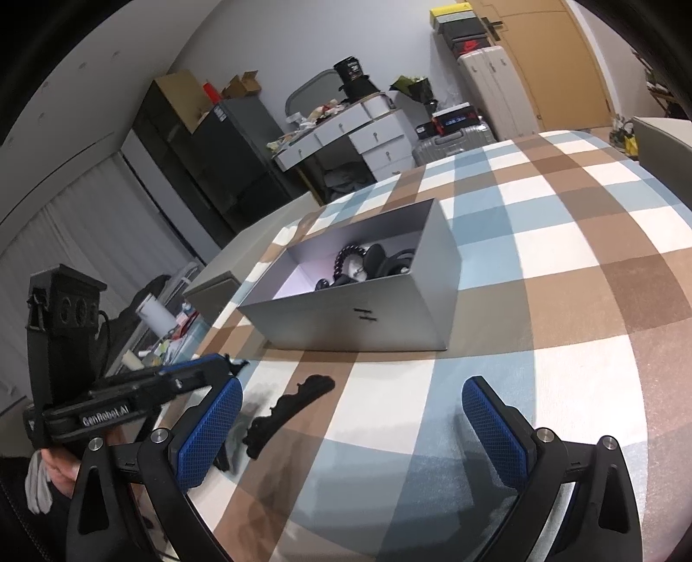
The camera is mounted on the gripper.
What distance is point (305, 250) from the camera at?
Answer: 11.2 inches
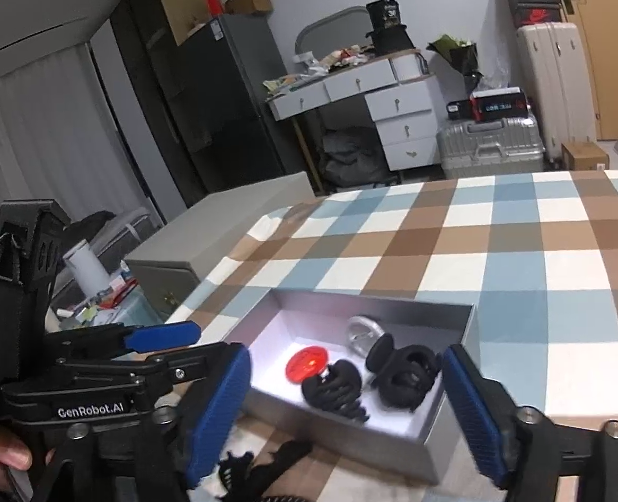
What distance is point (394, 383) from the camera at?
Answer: 7.8 inches
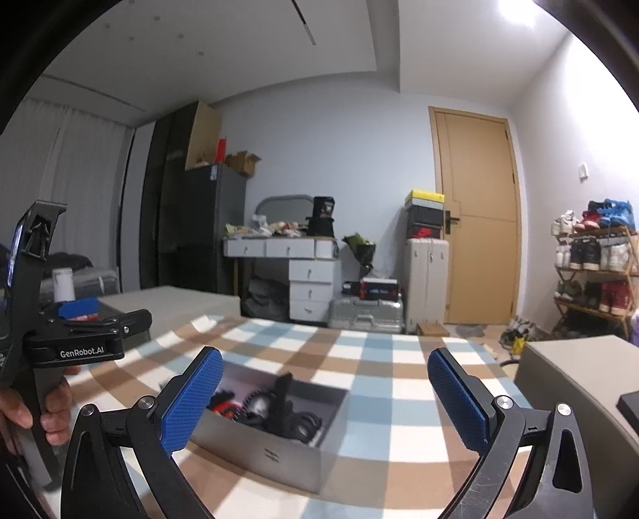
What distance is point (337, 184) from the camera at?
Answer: 84.4 inches
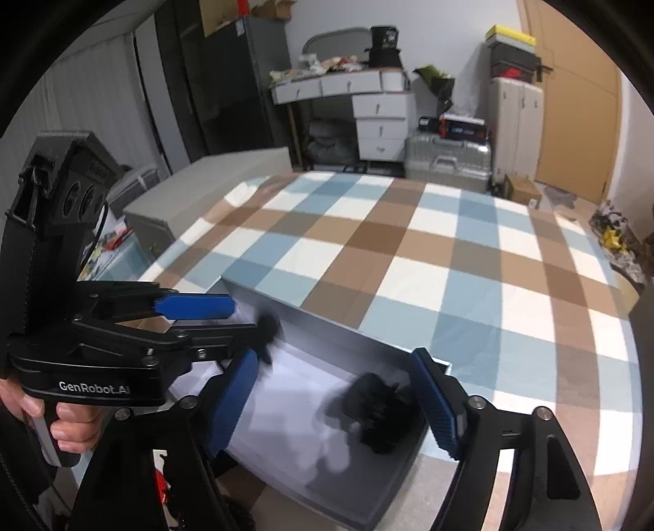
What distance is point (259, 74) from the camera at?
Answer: 51.1 inches
